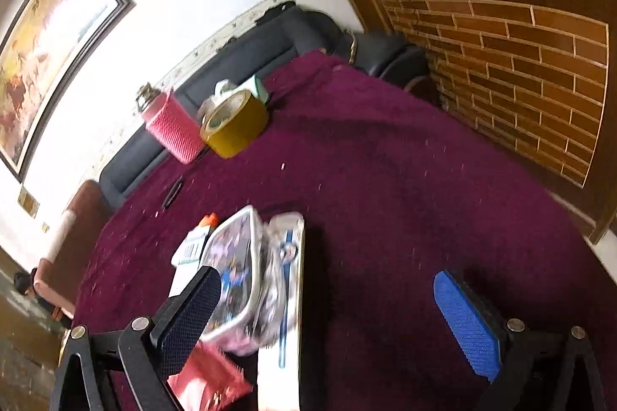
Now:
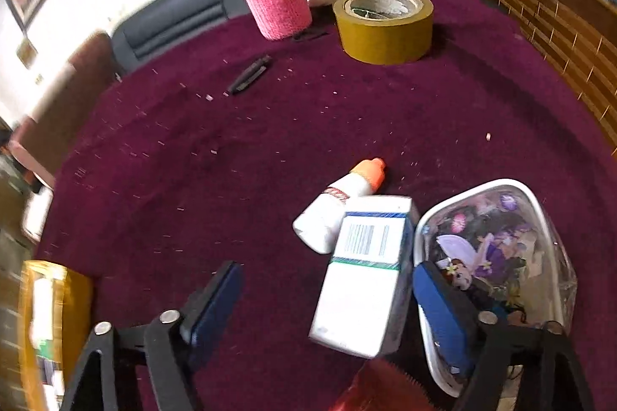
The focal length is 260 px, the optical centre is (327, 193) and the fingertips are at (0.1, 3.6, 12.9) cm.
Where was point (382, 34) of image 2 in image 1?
[223, 135]
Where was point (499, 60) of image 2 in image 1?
[309, 102]
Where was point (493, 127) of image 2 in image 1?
[288, 158]
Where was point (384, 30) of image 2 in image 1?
[222, 132]
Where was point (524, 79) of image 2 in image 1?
[323, 107]
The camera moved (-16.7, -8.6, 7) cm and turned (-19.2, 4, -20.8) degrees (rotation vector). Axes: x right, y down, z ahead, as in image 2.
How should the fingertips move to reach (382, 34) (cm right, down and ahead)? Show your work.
Match in image 1: (223, 135)
Lens distortion: too large to triangulate
Estimated depth ≈ 21.0 cm
Right of the camera ≈ 5.3 cm
Down from the camera ≈ -15.2 cm
From the fingertips = (right, down, depth) − fingertips = (5.3, -15.2, 21.0) − (0.1, 3.6, 12.9) = (5.2, -18.8, 8.1) cm
Between the fingers? no
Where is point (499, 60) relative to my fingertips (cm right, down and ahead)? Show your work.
Match in image 1: (309, 102)
Lens distortion: too large to triangulate
Estimated depth ≈ 20.7 cm
Right of the camera ≈ 18.6 cm
Down from the camera ≈ -14.4 cm
From the fingertips = (right, down, depth) − fingertips = (18.6, -14.4, 20.7) − (0.1, 3.6, 12.9) = (18.5, -18.0, 7.8) cm
Between the fingers? no
